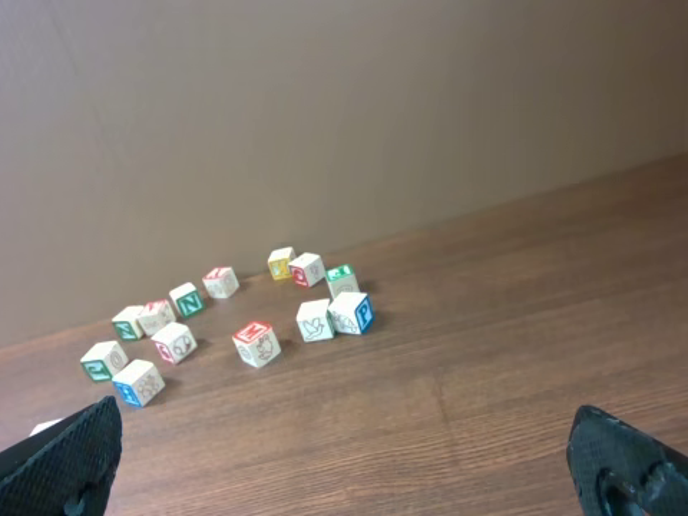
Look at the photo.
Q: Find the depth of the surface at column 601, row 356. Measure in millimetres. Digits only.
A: 340
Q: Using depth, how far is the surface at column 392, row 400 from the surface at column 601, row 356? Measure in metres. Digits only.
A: 0.16
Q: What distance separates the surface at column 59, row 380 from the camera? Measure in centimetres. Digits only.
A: 53
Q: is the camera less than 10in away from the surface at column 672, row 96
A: Nope
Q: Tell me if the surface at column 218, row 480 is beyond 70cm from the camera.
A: Nope
